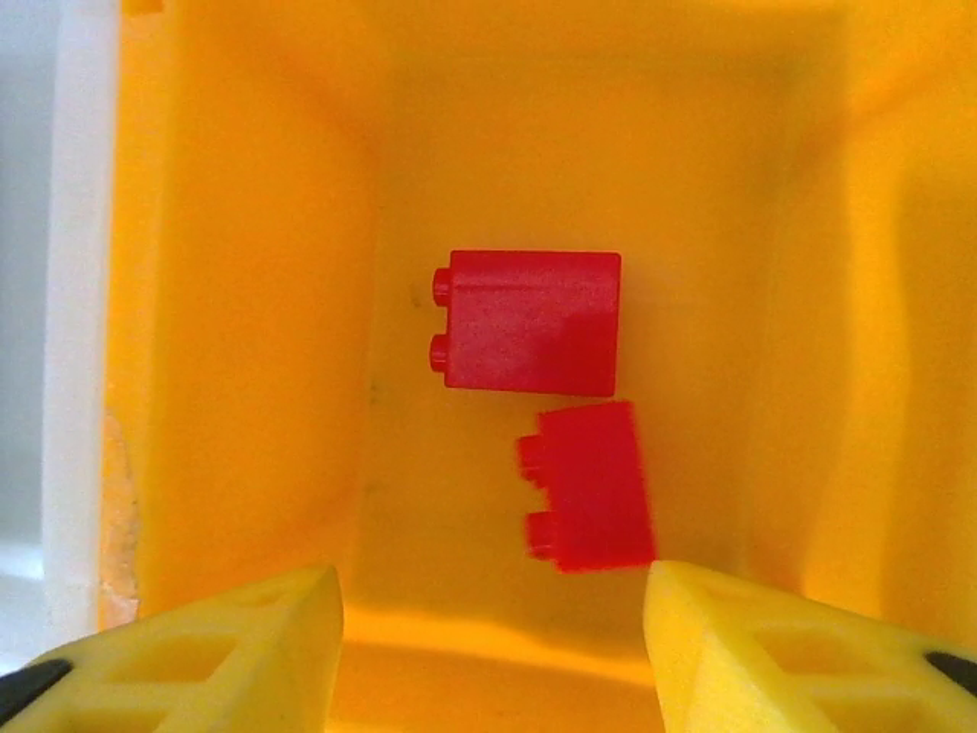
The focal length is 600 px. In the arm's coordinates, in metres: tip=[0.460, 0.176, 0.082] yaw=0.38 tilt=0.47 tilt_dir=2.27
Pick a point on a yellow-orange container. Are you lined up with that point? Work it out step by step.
Yellow-orange container: at (771, 156)
Going straight down, the gripper lands at: (528, 502)
Error right in the image ≈ 0.057 m
Error up in the image ≈ 0.082 m
Image right, in the arm's axes = (cos(yaw), sin(yaw)) = (cos(0.38), sin(0.38)) = (0.929, 0.371)
Image up, in the arm's axes = (-sin(yaw), cos(yaw)) = (-0.371, 0.929)
Move = error right × image right + error up × image up = 0.057 × (0.929, 0.371) + 0.082 × (-0.371, 0.929) = (0.023, 0.097) m
New position = tip + move = (0.460, 0.176) + (0.023, 0.097) = (0.483, 0.273) m
Distance to move = √(0.023² + 0.097²) = 0.100 m
Lined up (within 0.02 m)? 0.100 ≥ 0.02, so no
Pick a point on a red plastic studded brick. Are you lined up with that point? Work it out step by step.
Red plastic studded brick: at (530, 313)
Going straight down, the gripper lands at: (528, 502)
Error right in the image ≈ 0.003 m
Error up in the image ≈ 0.046 m
Image right, in the arm's axes = (cos(yaw), sin(yaw)) = (cos(0.38), sin(0.38)) = (0.929, 0.371)
Image up, in the arm's axes = (-sin(yaw), cos(yaw)) = (-0.371, 0.929)
Move = error right × image right + error up × image up = 0.003 × (0.929, 0.371) + 0.046 × (-0.371, 0.929) = (-0.014, 0.044) m
New position = tip + move = (0.460, 0.176) + (-0.014, 0.044) = (0.446, 0.220) m
Distance to move = √((-0.014)² + 0.044²) = 0.046 m
Lined up (within 0.02 m)? 0.046 ≥ 0.02, so no
